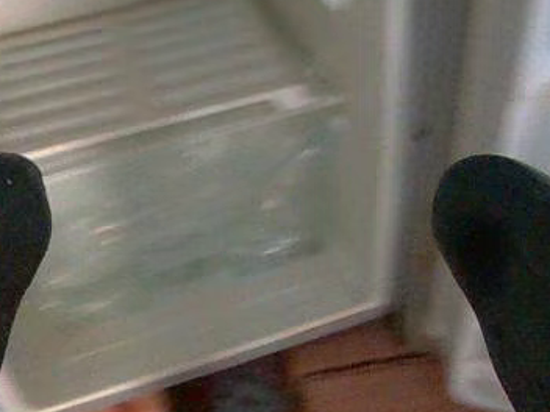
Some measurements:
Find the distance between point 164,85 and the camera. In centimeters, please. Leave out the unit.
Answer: 58.3
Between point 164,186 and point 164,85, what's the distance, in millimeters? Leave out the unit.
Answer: 97
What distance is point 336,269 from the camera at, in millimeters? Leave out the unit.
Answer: 733
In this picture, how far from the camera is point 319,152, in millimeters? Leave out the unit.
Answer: 640
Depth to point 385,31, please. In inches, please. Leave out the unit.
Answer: 17.5
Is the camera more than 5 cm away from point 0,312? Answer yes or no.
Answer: Yes
